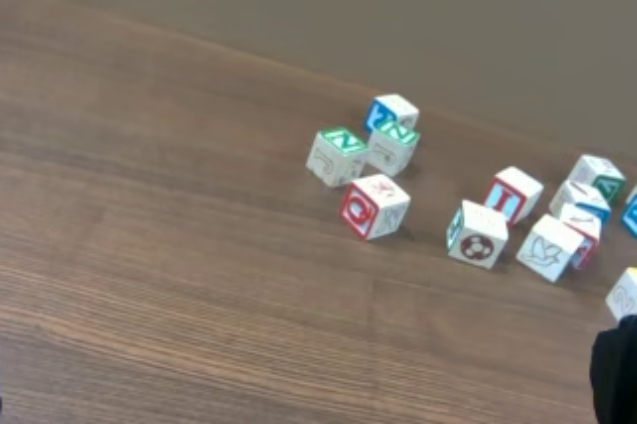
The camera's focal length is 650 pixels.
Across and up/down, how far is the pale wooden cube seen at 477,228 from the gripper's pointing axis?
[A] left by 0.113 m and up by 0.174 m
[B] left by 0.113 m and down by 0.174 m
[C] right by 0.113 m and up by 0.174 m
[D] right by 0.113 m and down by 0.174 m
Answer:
D
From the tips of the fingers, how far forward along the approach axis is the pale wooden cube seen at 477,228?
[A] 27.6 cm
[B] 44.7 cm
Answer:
A
